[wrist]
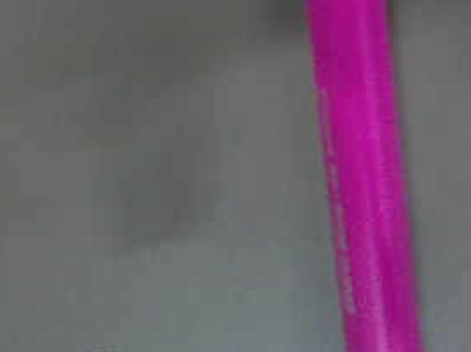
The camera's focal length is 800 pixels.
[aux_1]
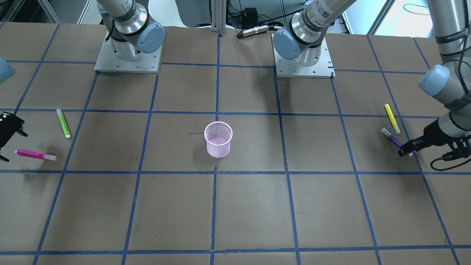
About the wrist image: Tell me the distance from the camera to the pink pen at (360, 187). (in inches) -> 6.1
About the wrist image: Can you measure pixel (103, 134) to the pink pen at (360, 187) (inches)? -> 2.2
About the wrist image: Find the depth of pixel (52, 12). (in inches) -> 6.5
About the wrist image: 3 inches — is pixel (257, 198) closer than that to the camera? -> no
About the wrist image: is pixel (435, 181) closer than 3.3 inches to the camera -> no
